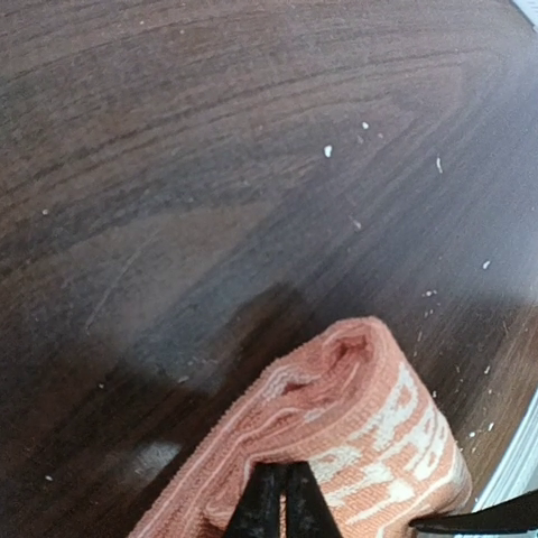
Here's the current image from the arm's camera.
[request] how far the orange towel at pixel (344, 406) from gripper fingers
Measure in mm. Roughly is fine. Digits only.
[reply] 29
